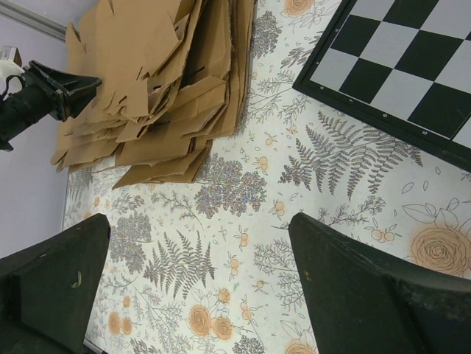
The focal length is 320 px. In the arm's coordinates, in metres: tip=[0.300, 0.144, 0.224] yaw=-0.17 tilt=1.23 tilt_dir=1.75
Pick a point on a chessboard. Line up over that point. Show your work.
Chessboard: at (407, 66)
Where the gripper would land: (362, 234)
Offset right in the picture ≈ 0.059 m
Offset up in the picture ≈ 0.140 m
Picture right, in the arm's axes = (cos(yaw), sin(yaw)) = (cos(-0.17), sin(-0.17)) = (0.986, -0.169)
Picture up, in the arm's axes = (-sin(yaw), cos(yaw)) = (0.169, 0.986)
Move = offset right × picture right + offset up × picture up = 0.059 × (0.986, -0.169) + 0.140 × (0.169, 0.986) = (0.082, 0.128) m
Goal = tip + move = (0.300, 0.144) + (0.082, 0.128) = (0.382, 0.272) m
Distance to move = √(0.082² + 0.128²) = 0.152 m
Lined up before the move (within 0.02 m)? 0.152 ≥ 0.02, so no
